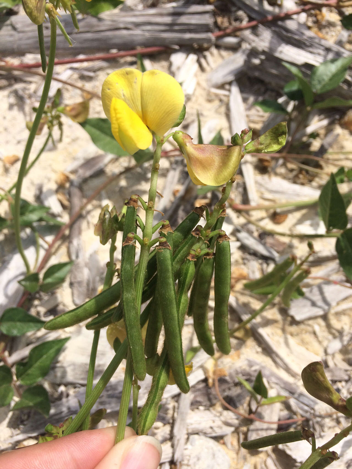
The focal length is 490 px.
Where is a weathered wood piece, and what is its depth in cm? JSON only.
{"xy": [77, 252], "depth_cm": 25.5}
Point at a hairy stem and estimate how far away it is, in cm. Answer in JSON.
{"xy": [30, 143], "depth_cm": 17.4}
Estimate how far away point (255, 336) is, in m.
0.241
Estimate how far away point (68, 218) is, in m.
0.265
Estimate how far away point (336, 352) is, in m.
0.236
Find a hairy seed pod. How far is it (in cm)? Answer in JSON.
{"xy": [131, 291], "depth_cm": 13.5}
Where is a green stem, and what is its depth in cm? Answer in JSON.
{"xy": [141, 284], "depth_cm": 13.7}
